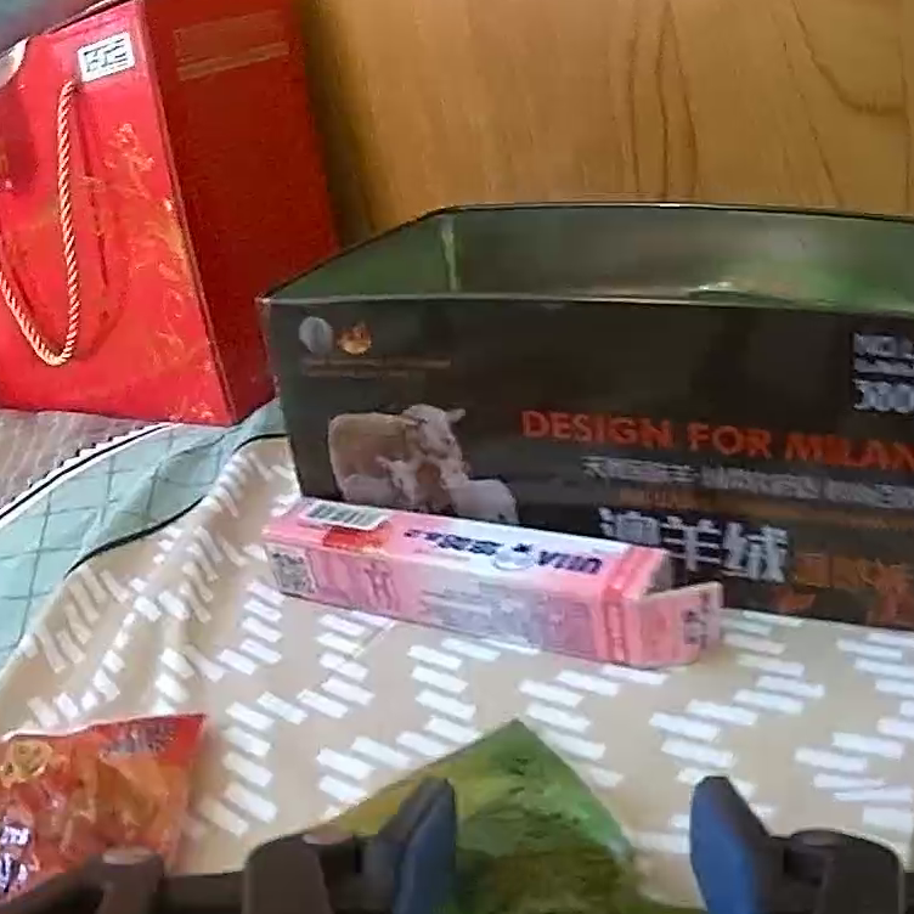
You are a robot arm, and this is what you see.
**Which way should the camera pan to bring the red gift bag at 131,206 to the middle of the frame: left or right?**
Left

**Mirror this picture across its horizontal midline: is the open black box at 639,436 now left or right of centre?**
Right

